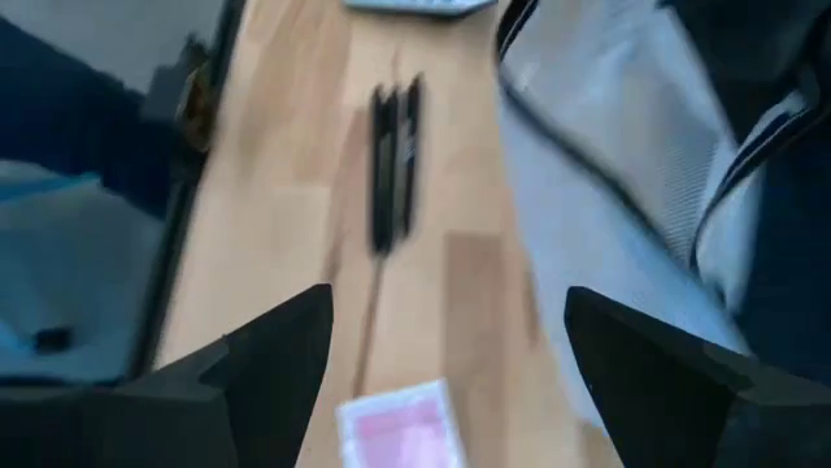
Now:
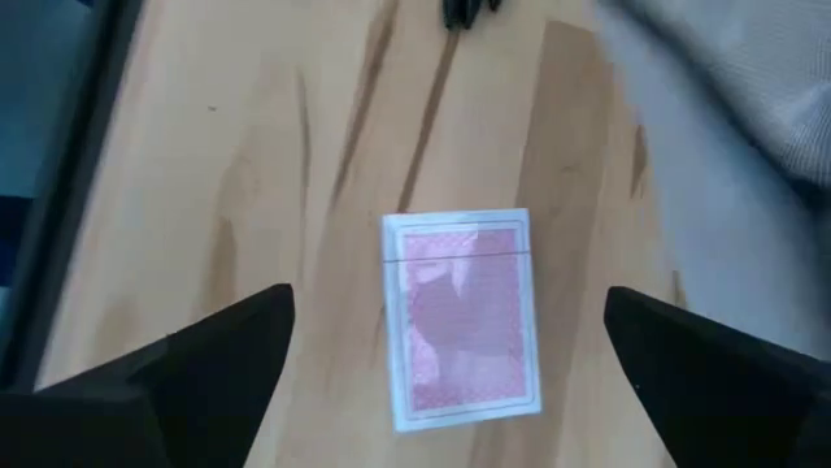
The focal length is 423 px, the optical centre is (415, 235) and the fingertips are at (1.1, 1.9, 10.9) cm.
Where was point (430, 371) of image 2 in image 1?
out of view
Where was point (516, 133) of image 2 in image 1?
[433, 322]
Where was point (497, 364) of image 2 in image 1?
out of view
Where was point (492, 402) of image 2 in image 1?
out of view
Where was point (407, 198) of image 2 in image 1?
[359, 385]
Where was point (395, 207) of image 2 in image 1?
[350, 396]
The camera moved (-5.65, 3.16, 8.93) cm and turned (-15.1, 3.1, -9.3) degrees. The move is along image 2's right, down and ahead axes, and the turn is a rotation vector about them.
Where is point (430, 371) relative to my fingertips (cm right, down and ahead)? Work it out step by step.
Match in image 1: out of view, so can't triangulate
Depth ≈ 19.6 cm
Right of the camera = (x − centre x) × depth ÷ focal length = (430 − 415) × 19.6 ÷ 423 = 0.7 cm
Down from the camera = (y − centre y) × depth ÷ focal length = (371 − 235) × 19.6 ÷ 423 = 6.3 cm
Offset = (right, down, depth) − fingertips = (0.7, 6.3, 19.6) − (1.1, 1.9, 10.9) = (-0.4, 4.4, 8.7) cm
Would the fingertips close on that exact spot? no
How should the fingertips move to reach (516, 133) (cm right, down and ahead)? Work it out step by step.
Match in image 1: (433, 322)
Lens distortion: small
Corrected for the turn = (433, 322) rotated by (15.1, -3.1, 9.3) degrees = (405, 210)
Shift in x = 405 − 516 = -111 px
Pixels from centre = 405 − 415 = -10 px
Depth = (focal length × move right − pixels from centre × move ahead) ÷ shift = (423 × (-5.65) − (-10) × 8.93) ÷ (-111) = (-2389.95 − (-89.3)) ÷ (-111) = -2300.65 ÷ (-111) = 20.7 cm
Right of the camera = (x − centre x) × depth ÷ focal length = (516 − 415) × 20.7 ÷ 423 = 4.9 cm
Down from the camera = (y − centre y) × depth ÷ focal length = (133 − 235) × 20.7 ÷ 423 = -5.0 cm
Offset = (right, down, depth) − fingertips = (4.9, -5.0, 20.7) − (1.1, 1.9, 10.9) = (3.8, -6.9, 9.8) cm
Would the fingertips close on that exact spot? no
